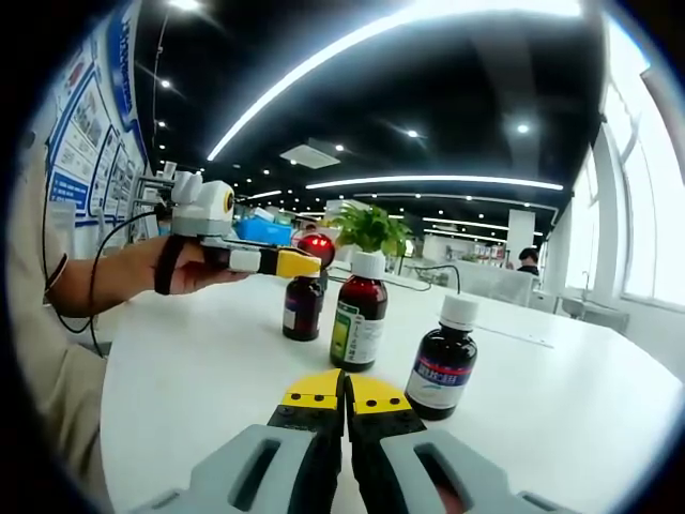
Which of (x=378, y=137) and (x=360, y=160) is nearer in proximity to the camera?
(x=378, y=137)

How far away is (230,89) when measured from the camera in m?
2.10

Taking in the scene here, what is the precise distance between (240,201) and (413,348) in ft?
19.84

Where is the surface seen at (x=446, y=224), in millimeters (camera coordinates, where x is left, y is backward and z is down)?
(-2183, -4855, -896)

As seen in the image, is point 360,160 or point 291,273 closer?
point 291,273

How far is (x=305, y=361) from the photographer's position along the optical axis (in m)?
0.21

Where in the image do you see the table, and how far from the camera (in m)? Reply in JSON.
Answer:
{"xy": [193, 364], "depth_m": 0.149}

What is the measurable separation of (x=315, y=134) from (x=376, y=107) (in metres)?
1.29

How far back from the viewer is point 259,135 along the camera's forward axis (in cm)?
344.6

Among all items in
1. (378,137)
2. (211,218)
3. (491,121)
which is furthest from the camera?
(378,137)

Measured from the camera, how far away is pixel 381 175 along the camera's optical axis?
4.42 metres

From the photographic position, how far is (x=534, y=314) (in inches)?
24.14

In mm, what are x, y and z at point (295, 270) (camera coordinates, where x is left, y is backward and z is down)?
(61, -240, 8)

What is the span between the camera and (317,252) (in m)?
0.51

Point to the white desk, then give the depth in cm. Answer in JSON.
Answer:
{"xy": [214, 386], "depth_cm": 13.4}

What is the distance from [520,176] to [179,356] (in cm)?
452.2

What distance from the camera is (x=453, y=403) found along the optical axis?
5.33 inches

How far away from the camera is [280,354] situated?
21.4 centimetres

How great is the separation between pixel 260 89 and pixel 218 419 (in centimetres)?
342.0
